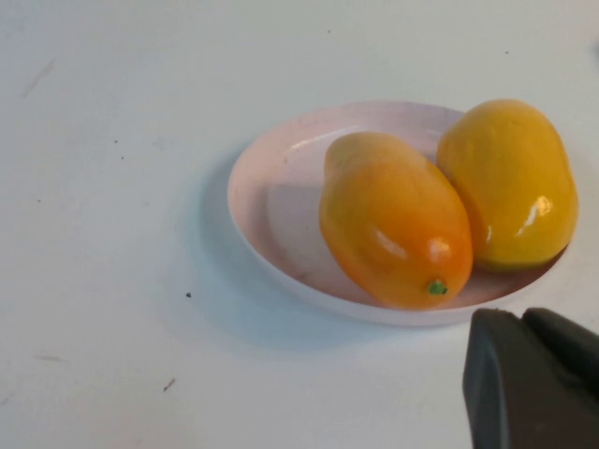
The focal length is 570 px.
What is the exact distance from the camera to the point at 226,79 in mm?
448

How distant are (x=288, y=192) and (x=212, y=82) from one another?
0.155 m

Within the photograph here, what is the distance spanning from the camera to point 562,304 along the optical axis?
0.276 meters

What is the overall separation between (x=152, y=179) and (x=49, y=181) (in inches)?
2.44

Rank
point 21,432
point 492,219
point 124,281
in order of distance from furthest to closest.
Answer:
1. point 124,281
2. point 492,219
3. point 21,432

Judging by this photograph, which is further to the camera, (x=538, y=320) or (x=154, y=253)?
(x=154, y=253)

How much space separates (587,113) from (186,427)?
0.350 meters

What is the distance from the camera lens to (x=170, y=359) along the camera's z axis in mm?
253

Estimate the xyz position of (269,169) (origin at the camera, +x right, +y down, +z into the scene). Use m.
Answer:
(-0.017, -0.041, 0.348)

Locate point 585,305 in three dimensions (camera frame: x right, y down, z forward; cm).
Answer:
(13.9, 3.3, 27.5)

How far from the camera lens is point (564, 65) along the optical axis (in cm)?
46.4

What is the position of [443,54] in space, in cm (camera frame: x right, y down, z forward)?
(12.3, -15.3, 47.9)

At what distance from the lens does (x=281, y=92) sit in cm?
43.3

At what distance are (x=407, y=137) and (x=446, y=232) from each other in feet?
0.517

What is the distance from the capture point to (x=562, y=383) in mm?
83

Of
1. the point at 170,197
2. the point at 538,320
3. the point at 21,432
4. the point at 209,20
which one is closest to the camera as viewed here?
the point at 538,320

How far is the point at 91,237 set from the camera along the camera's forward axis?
313mm

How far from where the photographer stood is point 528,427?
2.78 inches

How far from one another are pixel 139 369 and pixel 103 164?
16.5cm

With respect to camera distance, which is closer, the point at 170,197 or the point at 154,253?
the point at 154,253

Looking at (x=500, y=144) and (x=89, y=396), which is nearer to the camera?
(x=89, y=396)

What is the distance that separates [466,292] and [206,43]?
33.6 centimetres

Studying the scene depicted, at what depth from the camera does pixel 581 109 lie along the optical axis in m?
0.413
